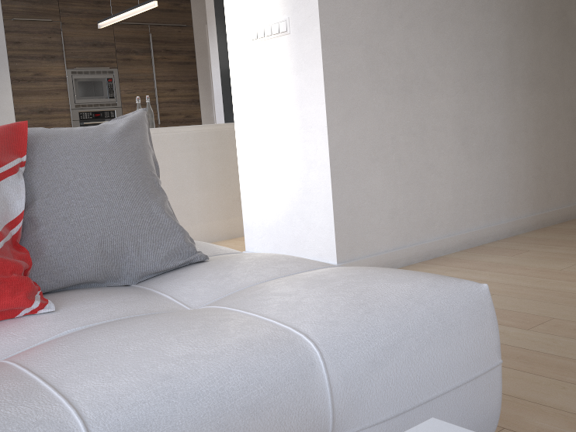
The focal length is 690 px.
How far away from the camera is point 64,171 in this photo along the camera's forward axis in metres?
1.60

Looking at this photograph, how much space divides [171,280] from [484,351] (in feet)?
2.37

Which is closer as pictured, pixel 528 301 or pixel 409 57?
pixel 528 301

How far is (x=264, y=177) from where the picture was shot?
3.69 meters

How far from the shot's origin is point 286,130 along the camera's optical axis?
3.49m

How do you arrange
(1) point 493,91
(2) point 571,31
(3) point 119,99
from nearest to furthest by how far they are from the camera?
(1) point 493,91
(2) point 571,31
(3) point 119,99

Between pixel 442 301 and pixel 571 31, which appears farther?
pixel 571 31

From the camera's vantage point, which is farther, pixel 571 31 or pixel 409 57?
pixel 571 31

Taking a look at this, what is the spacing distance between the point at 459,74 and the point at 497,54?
39 cm

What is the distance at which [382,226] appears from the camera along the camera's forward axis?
3535mm

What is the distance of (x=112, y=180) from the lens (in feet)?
5.40

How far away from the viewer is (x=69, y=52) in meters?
7.33

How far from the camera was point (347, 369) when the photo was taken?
118 centimetres

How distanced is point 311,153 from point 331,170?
0.15 meters

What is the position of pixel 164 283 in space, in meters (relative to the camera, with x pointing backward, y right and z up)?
(-1.63, -0.29, -0.16)

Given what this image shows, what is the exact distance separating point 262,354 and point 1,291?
0.58 meters

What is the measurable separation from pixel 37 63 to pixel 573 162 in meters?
5.29

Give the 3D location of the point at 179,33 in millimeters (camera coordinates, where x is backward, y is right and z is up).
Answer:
(-8180, -1291, 2176)

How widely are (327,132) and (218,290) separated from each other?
184 cm

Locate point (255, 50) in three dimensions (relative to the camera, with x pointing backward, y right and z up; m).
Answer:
(-3.59, -0.17, 0.87)

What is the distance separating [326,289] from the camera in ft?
4.57

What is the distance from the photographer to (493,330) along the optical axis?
4.76ft

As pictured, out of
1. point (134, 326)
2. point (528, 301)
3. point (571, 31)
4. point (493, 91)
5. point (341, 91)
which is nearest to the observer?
point (134, 326)
